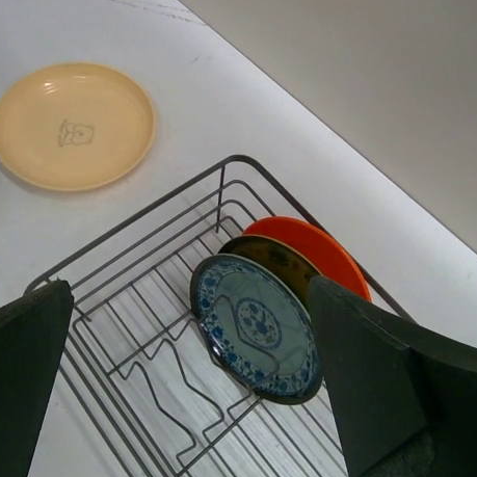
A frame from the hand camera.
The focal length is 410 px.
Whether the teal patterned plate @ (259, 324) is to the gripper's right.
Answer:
yes
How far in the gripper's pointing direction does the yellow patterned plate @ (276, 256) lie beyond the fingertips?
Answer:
about 13.4 centimetres
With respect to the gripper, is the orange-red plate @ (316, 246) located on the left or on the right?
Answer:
right
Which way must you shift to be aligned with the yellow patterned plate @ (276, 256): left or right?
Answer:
right
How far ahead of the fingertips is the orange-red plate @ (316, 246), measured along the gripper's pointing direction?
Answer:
about 12.9 centimetres
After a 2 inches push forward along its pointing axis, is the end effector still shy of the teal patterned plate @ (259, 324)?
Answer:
yes
